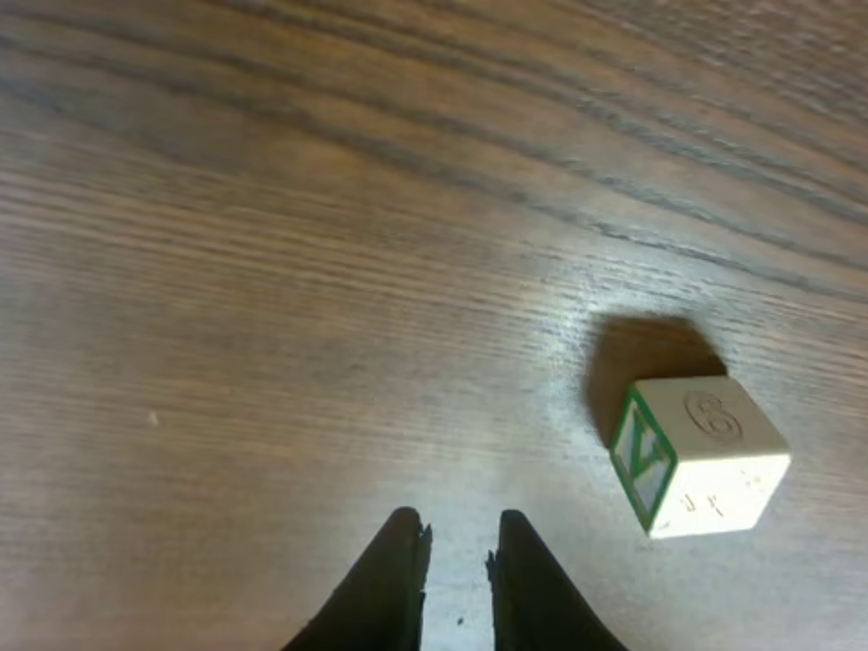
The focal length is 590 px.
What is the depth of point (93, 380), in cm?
13.2
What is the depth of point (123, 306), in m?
0.123
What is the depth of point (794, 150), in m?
0.127
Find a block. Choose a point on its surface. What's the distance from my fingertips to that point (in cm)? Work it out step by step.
Where the fingertips would meet: at (454, 539), depth ≈ 9.5 cm
Block: at (700, 452), depth ≈ 13.7 cm
Ahead = object depth − fingertip depth = 13.7 − 9.5 = 4.2 cm
Right of the fingertips ≈ 5.7 cm
Down from the fingertips ≈ -0.5 cm
Distance = √(ahead² + right² + down²) = √(4.2² + 5.7² + (-0.5)²) = 7.1 cm
